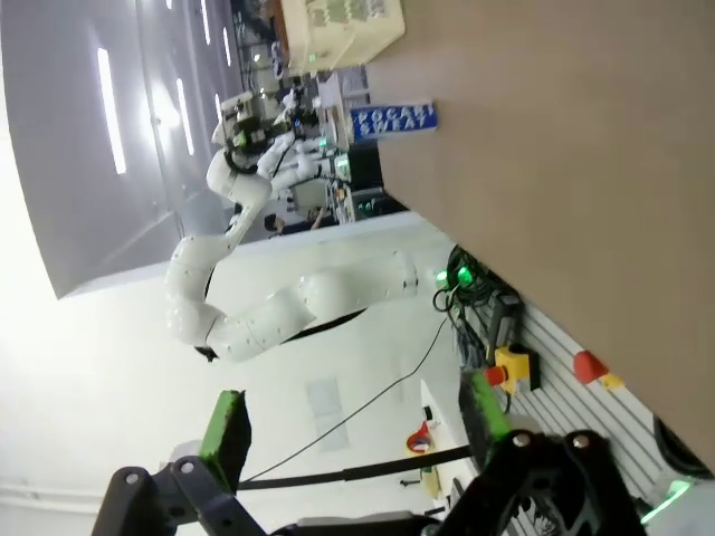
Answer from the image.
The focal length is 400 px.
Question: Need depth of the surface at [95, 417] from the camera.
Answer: about 1758mm

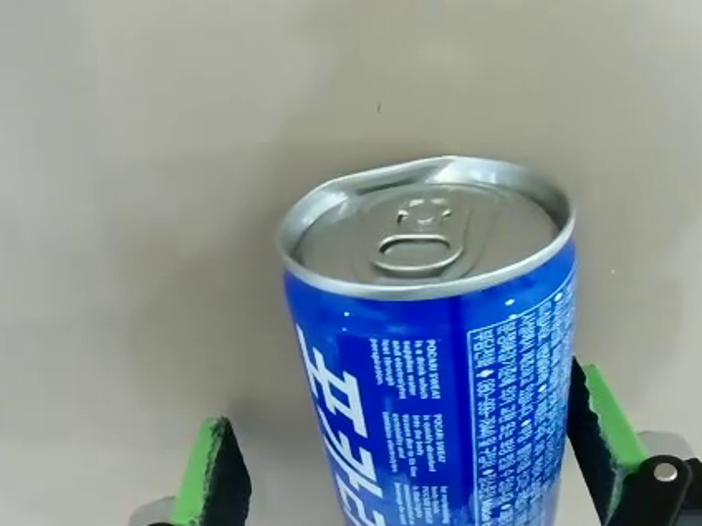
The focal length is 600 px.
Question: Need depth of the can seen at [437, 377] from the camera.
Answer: about 90mm

